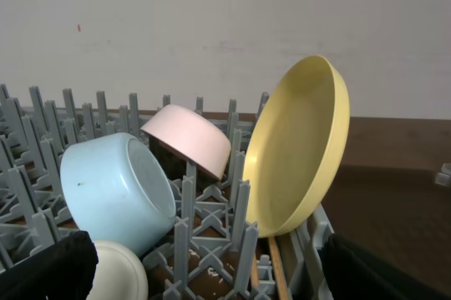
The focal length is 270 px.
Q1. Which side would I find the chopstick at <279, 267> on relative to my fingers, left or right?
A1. right

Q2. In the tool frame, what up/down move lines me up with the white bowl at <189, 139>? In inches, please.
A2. down 1.8 inches

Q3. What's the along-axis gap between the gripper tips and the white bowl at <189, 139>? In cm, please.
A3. 19.4 centimeters

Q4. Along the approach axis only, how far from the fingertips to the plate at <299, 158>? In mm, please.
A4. 166 millimeters

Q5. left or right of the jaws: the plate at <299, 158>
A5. right

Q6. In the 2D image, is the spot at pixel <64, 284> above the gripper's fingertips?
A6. no

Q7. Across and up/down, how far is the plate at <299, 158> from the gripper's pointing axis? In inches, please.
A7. right 3.5 inches; down 2.1 inches

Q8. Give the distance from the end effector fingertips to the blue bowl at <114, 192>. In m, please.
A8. 0.123 meters

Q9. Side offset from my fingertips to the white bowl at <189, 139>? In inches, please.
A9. left 0.8 inches

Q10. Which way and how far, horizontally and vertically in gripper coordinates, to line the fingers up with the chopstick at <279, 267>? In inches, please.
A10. right 2.6 inches; down 5.5 inches

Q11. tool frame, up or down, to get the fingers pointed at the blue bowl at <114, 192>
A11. down

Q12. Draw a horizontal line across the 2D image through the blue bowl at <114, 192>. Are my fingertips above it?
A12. no

